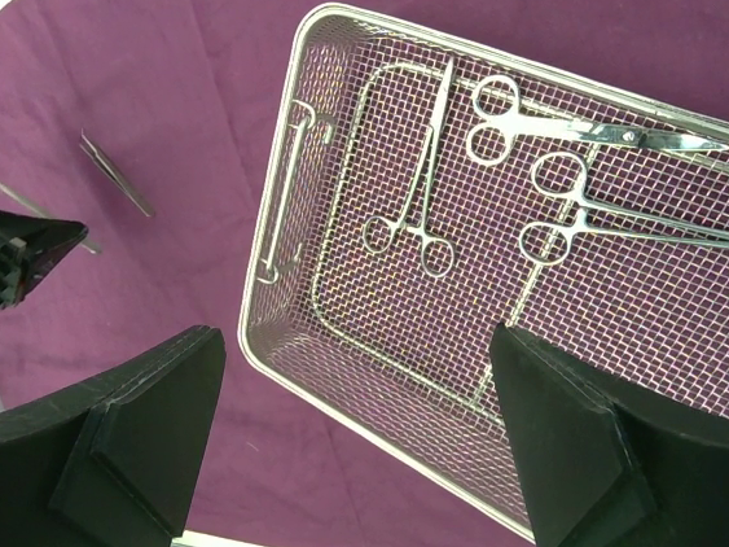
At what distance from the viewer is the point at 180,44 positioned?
406mm

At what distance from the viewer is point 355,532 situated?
473 millimetres

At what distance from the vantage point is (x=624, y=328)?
311 millimetres

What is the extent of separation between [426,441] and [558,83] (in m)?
0.24

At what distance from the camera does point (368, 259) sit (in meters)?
0.38

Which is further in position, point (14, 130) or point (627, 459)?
point (14, 130)

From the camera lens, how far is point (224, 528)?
1.864 feet

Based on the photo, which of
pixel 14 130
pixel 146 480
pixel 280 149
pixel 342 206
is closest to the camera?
pixel 146 480

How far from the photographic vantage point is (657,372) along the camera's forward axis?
309 mm

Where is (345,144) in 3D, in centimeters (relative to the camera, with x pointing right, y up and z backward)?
(-1.4, 9.2, -36.1)

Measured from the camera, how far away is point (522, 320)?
0.34 m

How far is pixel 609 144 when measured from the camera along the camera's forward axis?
0.923ft

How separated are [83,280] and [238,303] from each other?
0.23 metres

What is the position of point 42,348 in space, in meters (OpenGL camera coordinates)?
(-0.414, -0.096, -0.645)

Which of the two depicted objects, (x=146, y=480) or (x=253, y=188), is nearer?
(x=146, y=480)

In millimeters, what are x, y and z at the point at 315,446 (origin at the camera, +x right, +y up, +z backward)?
(-45, -156, -462)

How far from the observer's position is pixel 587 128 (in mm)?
285

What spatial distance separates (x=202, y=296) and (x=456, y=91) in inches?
11.66

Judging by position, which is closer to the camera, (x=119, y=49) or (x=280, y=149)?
(x=280, y=149)

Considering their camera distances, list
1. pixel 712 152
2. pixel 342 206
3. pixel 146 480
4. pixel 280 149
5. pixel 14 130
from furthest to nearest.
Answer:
pixel 14 130, pixel 342 206, pixel 280 149, pixel 712 152, pixel 146 480

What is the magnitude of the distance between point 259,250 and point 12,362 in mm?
563

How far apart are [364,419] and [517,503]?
110 mm

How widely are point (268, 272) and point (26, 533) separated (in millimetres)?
291
